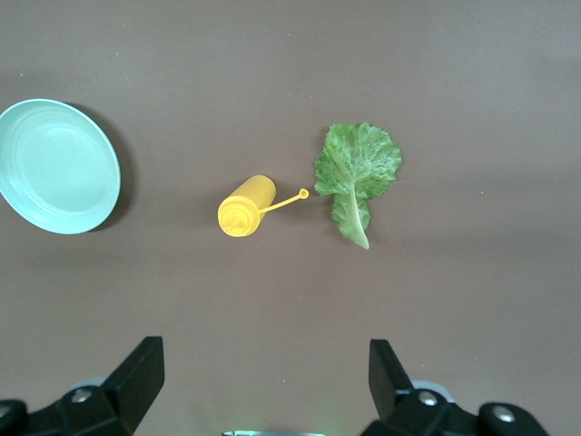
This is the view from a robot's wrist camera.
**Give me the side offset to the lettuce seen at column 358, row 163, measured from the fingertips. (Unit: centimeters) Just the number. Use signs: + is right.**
+10.3

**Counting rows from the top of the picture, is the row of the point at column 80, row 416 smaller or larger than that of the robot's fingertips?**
Larger

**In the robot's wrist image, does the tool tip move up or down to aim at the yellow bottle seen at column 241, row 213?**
up

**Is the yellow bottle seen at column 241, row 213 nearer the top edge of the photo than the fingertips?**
Yes

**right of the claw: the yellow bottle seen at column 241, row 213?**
No

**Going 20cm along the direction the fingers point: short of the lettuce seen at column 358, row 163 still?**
Yes

